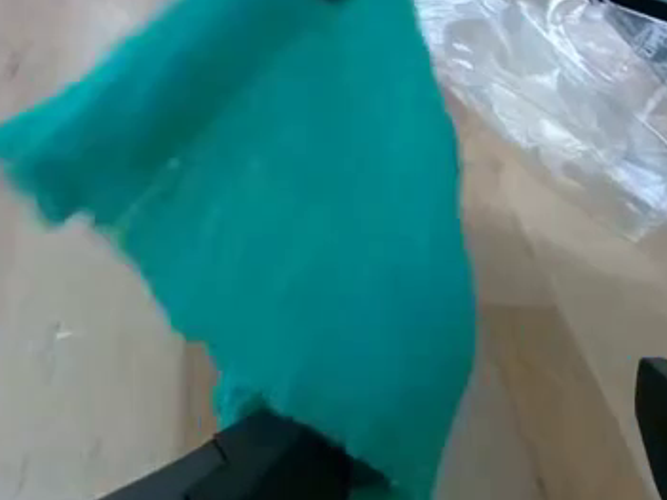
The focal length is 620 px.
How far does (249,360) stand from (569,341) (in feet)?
0.361

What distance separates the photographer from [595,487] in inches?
5.19

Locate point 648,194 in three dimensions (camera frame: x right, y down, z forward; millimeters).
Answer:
(120, -21, 220)

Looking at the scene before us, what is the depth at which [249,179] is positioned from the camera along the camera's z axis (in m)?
0.080

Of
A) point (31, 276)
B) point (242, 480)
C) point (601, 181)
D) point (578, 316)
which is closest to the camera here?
point (242, 480)

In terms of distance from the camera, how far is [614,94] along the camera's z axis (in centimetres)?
24.6

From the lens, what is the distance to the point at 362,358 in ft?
0.299

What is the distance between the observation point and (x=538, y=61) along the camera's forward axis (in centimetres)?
25.8

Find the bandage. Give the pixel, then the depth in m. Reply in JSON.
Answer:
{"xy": [297, 215], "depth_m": 0.084}

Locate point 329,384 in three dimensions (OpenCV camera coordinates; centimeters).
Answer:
(0.0, 1.9, 8.8)

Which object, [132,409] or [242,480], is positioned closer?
[242,480]

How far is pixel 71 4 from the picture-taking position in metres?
0.227

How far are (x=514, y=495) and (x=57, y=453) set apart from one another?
0.294 feet

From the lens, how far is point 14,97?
0.185 metres

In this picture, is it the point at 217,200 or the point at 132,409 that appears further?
the point at 132,409

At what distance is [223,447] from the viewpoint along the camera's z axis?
0.072m

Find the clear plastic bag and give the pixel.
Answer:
(584, 92)

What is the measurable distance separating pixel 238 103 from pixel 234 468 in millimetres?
42
